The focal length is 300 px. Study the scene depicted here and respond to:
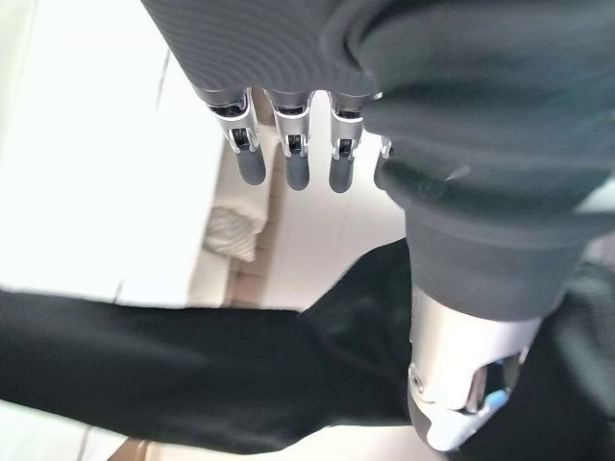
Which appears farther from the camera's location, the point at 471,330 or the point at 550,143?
the point at 471,330

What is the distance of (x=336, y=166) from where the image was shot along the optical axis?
17.2 centimetres

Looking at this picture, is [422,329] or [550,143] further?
[422,329]

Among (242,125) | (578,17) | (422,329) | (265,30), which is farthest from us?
(242,125)

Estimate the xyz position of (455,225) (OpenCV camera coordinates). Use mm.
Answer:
(29, -5, 62)

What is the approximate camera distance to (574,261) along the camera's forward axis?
6.5cm

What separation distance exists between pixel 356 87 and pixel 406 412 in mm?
142

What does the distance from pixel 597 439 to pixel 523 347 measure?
0.083 metres

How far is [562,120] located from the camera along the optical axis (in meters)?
0.047

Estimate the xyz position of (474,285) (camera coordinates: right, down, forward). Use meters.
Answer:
(0.038, 0.009, 0.072)

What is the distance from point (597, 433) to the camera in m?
0.119

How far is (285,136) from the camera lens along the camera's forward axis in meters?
0.165

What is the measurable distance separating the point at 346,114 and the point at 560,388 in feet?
0.499

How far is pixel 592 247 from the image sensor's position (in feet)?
0.421

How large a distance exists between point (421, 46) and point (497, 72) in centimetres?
1.2

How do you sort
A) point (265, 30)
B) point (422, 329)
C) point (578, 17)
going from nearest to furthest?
1. point (578, 17)
2. point (265, 30)
3. point (422, 329)

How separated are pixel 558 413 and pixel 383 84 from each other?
5.99 inches

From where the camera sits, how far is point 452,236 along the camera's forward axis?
67 mm

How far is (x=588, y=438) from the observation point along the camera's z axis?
11.9 centimetres

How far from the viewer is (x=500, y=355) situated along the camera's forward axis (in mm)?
83

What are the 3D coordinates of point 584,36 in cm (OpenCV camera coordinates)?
(3.6, -2.9, 4.0)

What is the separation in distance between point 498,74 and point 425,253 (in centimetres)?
4.0

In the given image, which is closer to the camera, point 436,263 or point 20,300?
point 436,263
